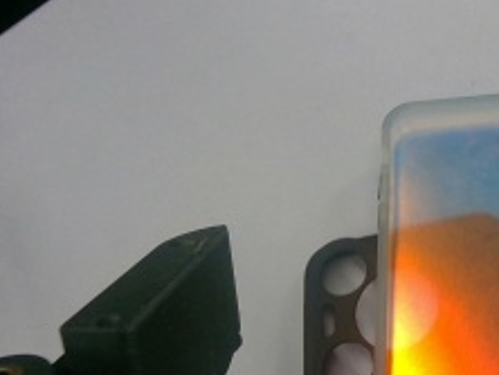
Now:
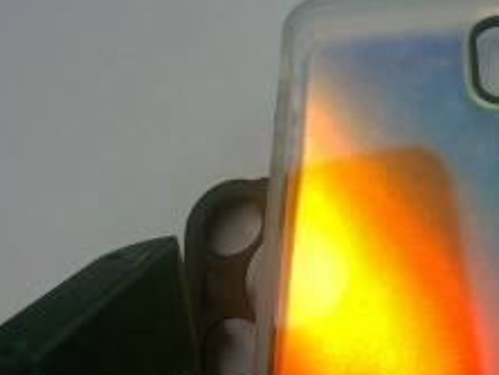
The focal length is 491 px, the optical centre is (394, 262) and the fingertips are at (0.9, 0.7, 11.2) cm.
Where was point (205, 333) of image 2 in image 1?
[325, 354]
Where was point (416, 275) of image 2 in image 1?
[489, 309]
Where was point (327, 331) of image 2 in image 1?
[425, 351]
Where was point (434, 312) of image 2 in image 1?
out of view
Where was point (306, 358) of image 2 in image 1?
[410, 371]
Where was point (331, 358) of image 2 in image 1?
[429, 372]
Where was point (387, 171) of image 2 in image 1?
[464, 231]
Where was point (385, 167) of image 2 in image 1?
[462, 228]
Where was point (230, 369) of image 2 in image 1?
out of view
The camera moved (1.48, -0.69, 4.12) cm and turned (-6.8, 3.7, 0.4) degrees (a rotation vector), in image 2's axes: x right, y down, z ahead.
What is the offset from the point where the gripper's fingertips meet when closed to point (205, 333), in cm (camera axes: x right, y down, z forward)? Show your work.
In image 1: (325, 354)
Lens distortion: small
Corrected for the turn = (325, 354) rotated by (6.8, -3.7, -0.4) degrees = (294, 296)
Disparity in x = 294 - 205 = 89 px
Pixels from centre = 294 - 394 = -100 px
Depth = (focal length * move right - pixels from centre * move ahead) / disparity = (491 * 1.48 - (-100) * 4.12) / 89 = (726.68 - (-412)) / 89 = 1138.68 / 89 = 12.8 cm
Right of the camera = (x - centre x) * depth / focal length = (205 - 394) * 12.8 / 491 = -4.9 cm
Down from the camera = (y - centre y) * depth / focal length = (333 - 262) * 12.8 / 491 = 1.9 cm
Offset = (right, down, depth) - fingertips = (-4.9, 1.9, 12.8) - (0.9, 0.7, 11.2) = (-5.8, 1.2, 1.6) cm
Between the fingers? no
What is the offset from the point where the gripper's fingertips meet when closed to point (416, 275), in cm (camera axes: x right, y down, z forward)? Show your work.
In image 1: (489, 309)
Lens distortion: small
Corrected for the turn = (489, 309) rotated by (6.8, -3.7, -0.4) degrees = (456, 250)
Disparity in x = 456 - 416 = 40 px
Pixels from centre = 456 - 394 = 62 px
Depth = (focal length * move right - pixels from centre * move ahead) / disparity = (491 * 1.48 - 62 * 4.12) / 40 = (726.68 - 255.44) / 40 = 471.24 / 40 = 11.8 cm
Right of the camera = (x - centre x) * depth / focal length = (416 - 394) * 11.8 / 491 = 0.5 cm
Down from the camera = (y - centre y) * depth / focal length = (275 - 262) * 11.8 / 491 = 0.3 cm
Offset = (right, down, depth) - fingertips = (0.5, 0.3, 11.8) - (0.9, 0.7, 11.2) = (-0.4, -0.4, 0.6) cm
Between the fingers? maybe
